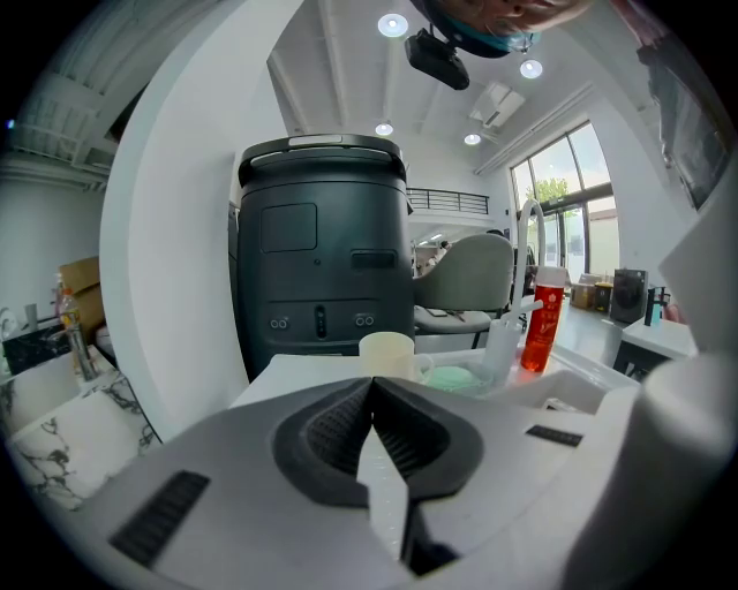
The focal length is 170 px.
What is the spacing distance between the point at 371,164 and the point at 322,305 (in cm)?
40.3

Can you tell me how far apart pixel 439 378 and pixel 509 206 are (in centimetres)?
626.8

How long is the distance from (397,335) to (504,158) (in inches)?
257.22

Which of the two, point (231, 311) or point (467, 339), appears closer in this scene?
point (231, 311)

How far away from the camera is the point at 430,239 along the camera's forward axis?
575.6cm

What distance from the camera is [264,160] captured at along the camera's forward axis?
1.178 feet

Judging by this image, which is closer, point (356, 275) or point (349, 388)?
point (349, 388)

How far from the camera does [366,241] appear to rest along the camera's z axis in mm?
430

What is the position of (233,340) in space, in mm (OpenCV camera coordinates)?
(-330, 116, 358)

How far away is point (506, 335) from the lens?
0.239 m

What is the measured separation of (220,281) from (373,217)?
399 mm

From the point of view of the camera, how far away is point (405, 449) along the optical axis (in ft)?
0.233

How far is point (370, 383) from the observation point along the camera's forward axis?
0.100m

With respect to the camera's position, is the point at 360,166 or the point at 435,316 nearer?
the point at 360,166

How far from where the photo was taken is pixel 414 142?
425.1cm

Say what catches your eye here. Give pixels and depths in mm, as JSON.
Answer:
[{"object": "dark cabinet", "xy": [322, 254], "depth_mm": 416}]

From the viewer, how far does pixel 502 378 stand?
0.246m

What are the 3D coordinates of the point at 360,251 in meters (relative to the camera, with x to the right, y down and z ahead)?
(-0.020, -0.105, 0.431)
